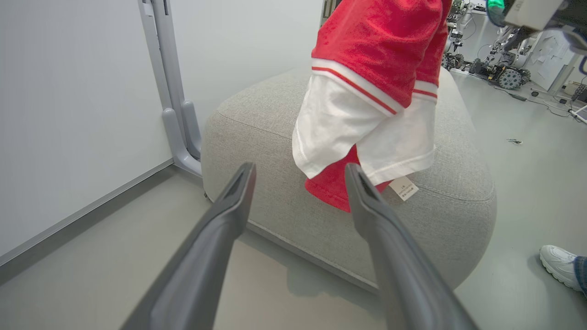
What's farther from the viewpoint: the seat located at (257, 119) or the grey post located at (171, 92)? The grey post.
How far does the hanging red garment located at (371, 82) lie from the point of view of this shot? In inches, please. About 7.9 in.
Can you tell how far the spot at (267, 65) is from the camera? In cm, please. About 98.0 cm.
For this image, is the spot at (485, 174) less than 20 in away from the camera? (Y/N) Y.
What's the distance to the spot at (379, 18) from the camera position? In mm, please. About 188 mm.
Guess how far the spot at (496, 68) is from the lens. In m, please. About 2.357 m.
